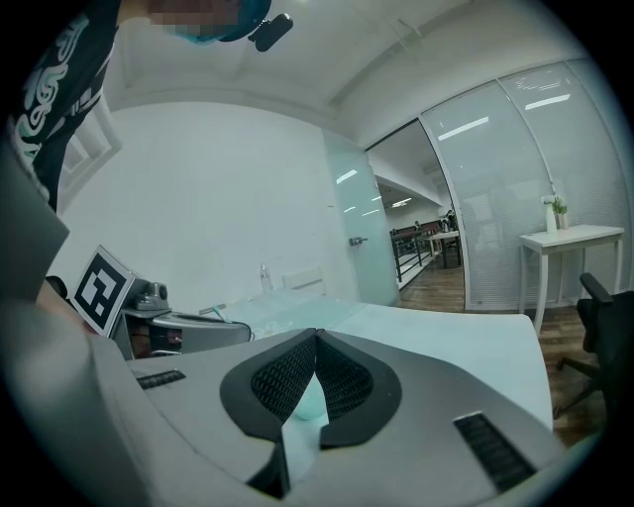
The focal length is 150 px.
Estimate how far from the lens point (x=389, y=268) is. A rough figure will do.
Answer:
6 ft
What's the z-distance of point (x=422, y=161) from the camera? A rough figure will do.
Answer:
7 ft
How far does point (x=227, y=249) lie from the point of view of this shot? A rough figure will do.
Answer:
3 ft
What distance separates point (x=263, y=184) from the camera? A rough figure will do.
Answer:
4 ft
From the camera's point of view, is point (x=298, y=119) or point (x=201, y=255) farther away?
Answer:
Point (x=298, y=119)
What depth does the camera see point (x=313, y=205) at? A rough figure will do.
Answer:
4 ft
